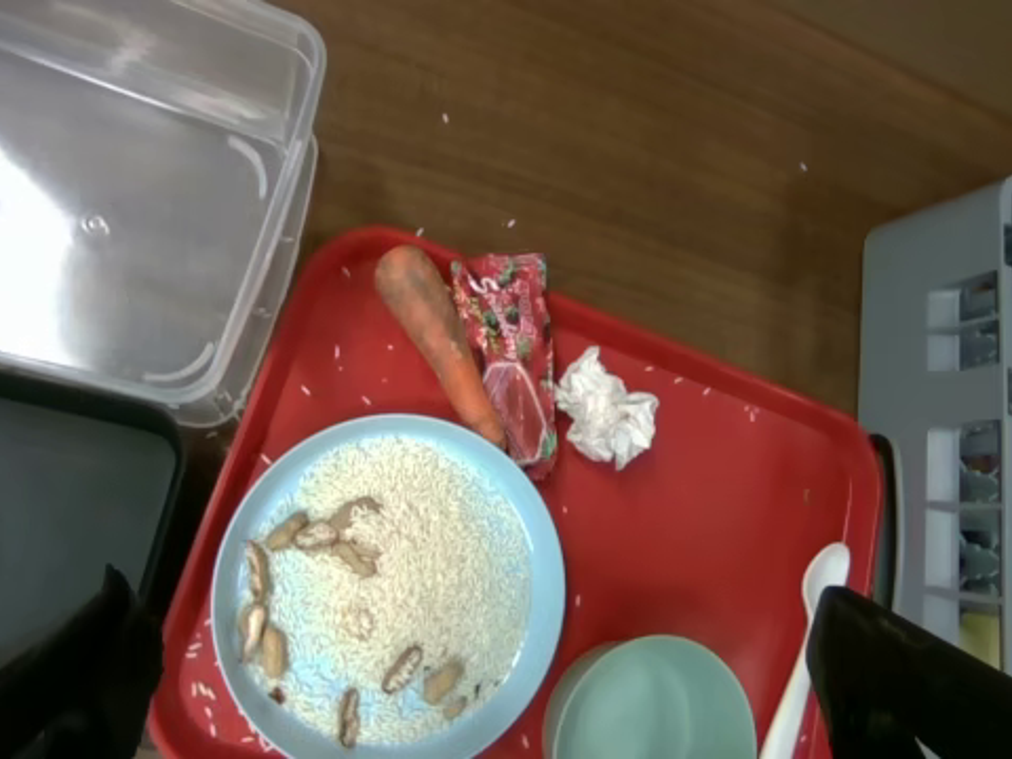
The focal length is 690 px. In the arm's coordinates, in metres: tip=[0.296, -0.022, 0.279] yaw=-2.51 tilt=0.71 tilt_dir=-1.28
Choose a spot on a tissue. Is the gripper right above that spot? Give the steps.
Tissue: at (612, 433)
Spot straight below the gripper: (333, 551)
Offset right in the image ≈ 0.147 m
Offset up in the image ≈ 0.064 m
Image right, in the arm's axes = (cos(yaw), sin(yaw)) = (cos(-2.51), sin(-2.51)) = (-0.807, -0.590)
Image up, in the arm's axes = (-sin(yaw), cos(yaw)) = (0.590, -0.807)
Move = offset right × image right + offset up × image up = 0.147 × (-0.807, -0.590) + 0.064 × (0.590, -0.807) = (-0.081, -0.138) m
Goal = tip + move = (0.296, -0.022) + (-0.081, -0.138) = (0.215, -0.160) m
Length of the move = √((-0.081)² + (-0.138)²) = 0.160 m
Lined up (within 0.02 m)? 0.160 ≥ 0.02, so no
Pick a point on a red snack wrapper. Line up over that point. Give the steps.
Red snack wrapper: at (498, 283)
Spot straight below the gripper: (333, 551)
Offset right in the image ≈ 0.087 m
Offset up in the image ≈ 0.153 m
Image right, in the arm's axes = (cos(yaw), sin(yaw)) = (cos(-2.51), sin(-2.51)) = (-0.807, -0.590)
Image up, in the arm's axes = (-sin(yaw), cos(yaw)) = (0.590, -0.807)
Move = offset right × image right + offset up × image up = 0.087 × (-0.807, -0.590) + 0.153 × (0.590, -0.807) = (0.020, -0.175) m
Goal = tip + move = (0.296, -0.022) + (0.020, -0.175) = (0.316, -0.197) m
Length of the move = √(0.020² + (-0.175)²) = 0.176 m
Lined up already (within 0.02 m)? 0.176 ≥ 0.02, so no
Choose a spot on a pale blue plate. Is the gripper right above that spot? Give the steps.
Pale blue plate: at (279, 477)
Spot straight below the gripper: (333, 551)
Offset right in the image ≈ -0.029 m
Offset up in the image ≈ 0.038 m
Image right, in the arm's axes = (cos(yaw), sin(yaw)) = (cos(-2.51), sin(-2.51)) = (-0.807, -0.590)
Image up, in the arm's axes = (-sin(yaw), cos(yaw)) = (0.590, -0.807)
Move = offset right × image right + offset up × image up = -0.029 × (-0.807, -0.590) + 0.038 × (0.590, -0.807) = (0.046, -0.014) m
Goal = tip + move = (0.296, -0.022) + (0.046, -0.014) = (0.342, -0.036) m
Length of the move = √(0.046² + (-0.014)²) = 0.048 m
Lined up (within 0.02 m)? 0.048 ≥ 0.02, so no
